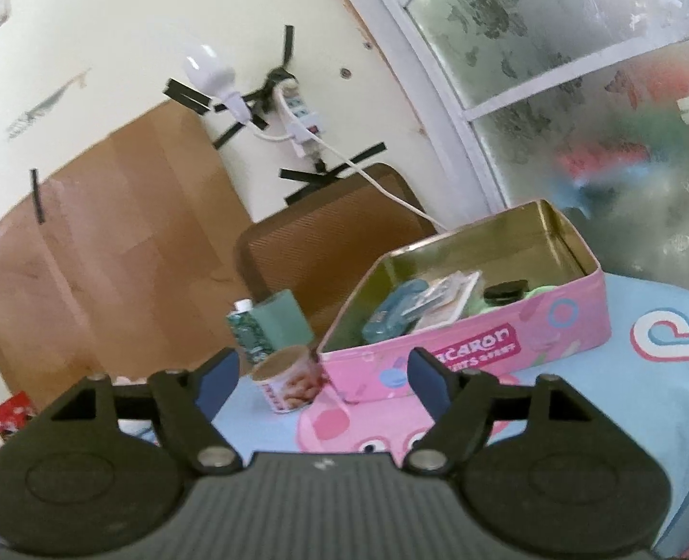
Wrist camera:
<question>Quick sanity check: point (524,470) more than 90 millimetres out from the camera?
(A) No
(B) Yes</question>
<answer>(A) No</answer>
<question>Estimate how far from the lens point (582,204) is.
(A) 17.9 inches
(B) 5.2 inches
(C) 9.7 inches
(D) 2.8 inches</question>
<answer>(A) 17.9 inches</answer>
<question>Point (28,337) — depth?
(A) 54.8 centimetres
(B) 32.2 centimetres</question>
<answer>(A) 54.8 centimetres</answer>
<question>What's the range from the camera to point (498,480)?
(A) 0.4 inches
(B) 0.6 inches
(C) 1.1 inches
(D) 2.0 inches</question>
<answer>(D) 2.0 inches</answer>
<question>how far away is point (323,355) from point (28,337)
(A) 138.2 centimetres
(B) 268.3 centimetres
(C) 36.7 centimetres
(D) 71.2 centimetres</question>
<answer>(D) 71.2 centimetres</answer>
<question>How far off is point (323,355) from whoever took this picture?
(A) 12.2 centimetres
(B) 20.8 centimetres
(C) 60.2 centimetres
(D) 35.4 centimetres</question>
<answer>(D) 35.4 centimetres</answer>
